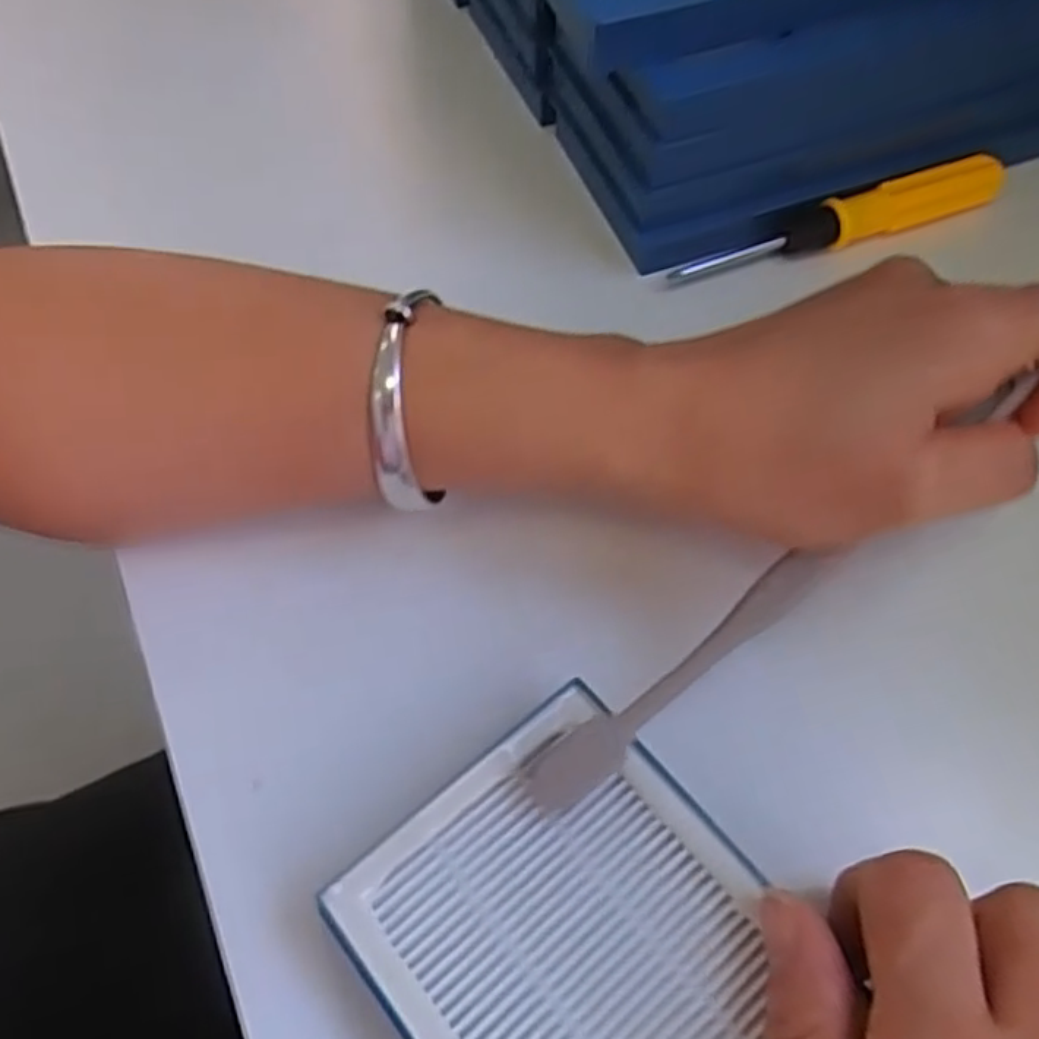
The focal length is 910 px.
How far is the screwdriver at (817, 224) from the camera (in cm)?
32.9
